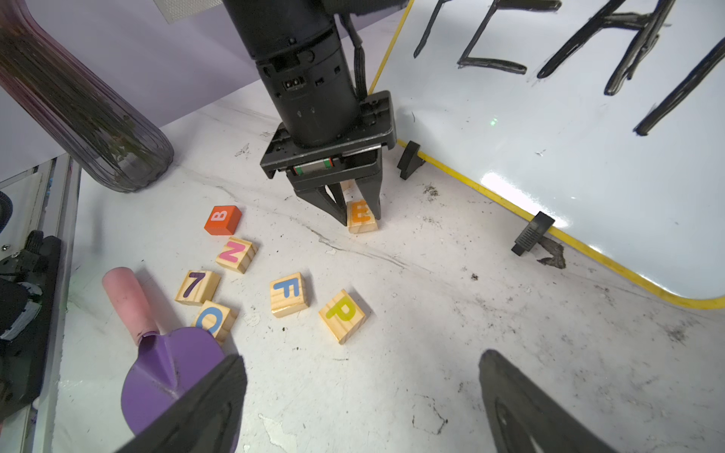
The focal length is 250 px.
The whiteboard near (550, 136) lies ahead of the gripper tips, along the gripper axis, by 16.0 centimeters.
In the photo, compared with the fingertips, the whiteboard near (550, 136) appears higher.
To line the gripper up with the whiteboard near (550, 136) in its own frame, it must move 5.2 centimeters up.
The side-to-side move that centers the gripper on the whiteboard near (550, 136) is 16.1 centimeters to the right.
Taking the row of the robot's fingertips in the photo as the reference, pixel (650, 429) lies below it.
